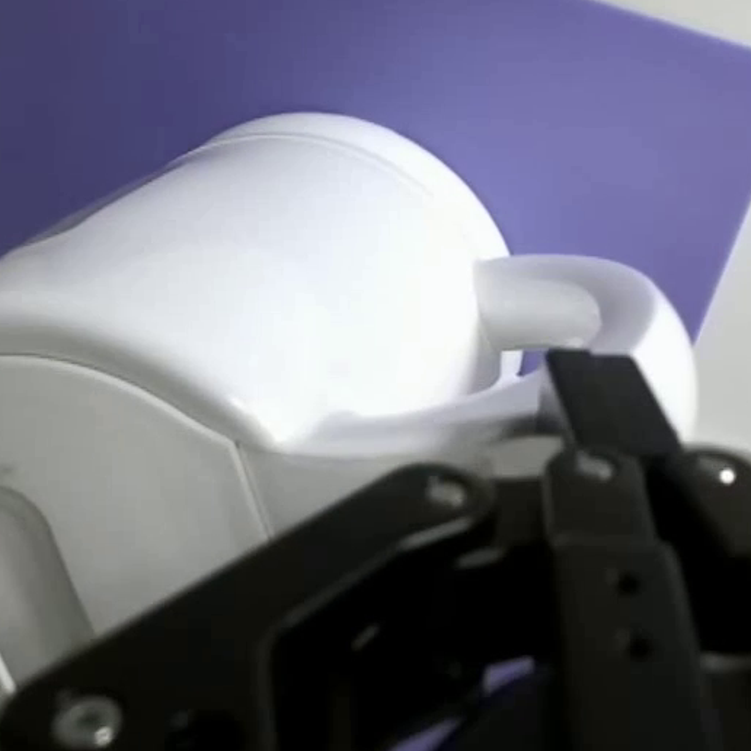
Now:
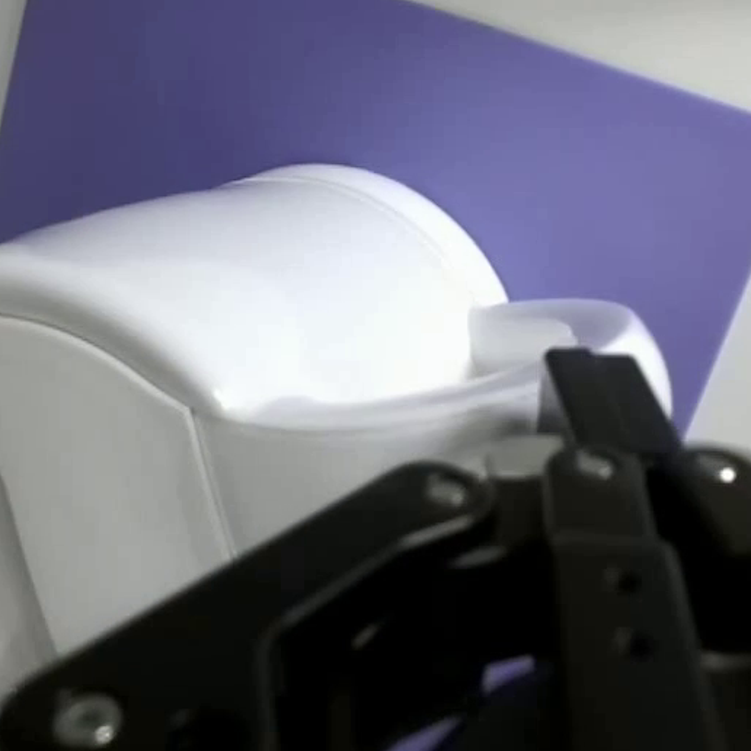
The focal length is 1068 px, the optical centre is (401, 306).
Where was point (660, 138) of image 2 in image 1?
[654, 77]
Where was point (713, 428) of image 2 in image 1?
[711, 361]
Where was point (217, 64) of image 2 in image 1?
[189, 12]
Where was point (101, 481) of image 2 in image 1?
[147, 516]
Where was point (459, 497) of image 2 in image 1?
on the gripper
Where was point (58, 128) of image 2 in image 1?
[25, 84]
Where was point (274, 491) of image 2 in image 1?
hidden
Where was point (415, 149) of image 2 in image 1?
[403, 95]
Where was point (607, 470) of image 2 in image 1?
on the gripper
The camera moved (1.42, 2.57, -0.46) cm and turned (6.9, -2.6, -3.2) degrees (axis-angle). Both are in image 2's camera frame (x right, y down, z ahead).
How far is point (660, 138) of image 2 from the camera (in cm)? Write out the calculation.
Match in image 1: (654, 77)
Lens distortion: small
Corrected for the turn = (654, 77) rotated by (-6.9, 2.6, 3.2) degrees = (710, 222)
Parallax in y = 222 - 138 = 84 px
Pixels from centre = 222 - 306 = -84 px
Depth = (focal length · move down - pixels from centre · move ahead) / parallax = (1068 · 2.57 - (-84) · (-0.46)) / 84 = (2744.76 - 38.64) / 84 = 2706.12 / 84 = 32.2 cm
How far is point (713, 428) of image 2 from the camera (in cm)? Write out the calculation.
Match in image 1: (711, 361)
Lens distortion: small
Corrected for the turn = (711, 361) rotated by (-6.9, 2.6, 3.2) degrees = (762, 512)
Parallax in y = 512 - 428 = 84 px
Pixels from centre = 512 - 306 = 206 px
Depth = (focal length · move down - pixels from centre · move ahead) / parallax = (1068 · 2.57 - 206 · (-0.46)) / 84 = (2744.76 - (-94.76)) / 84 = 2839.52 / 84 = 33.8 cm
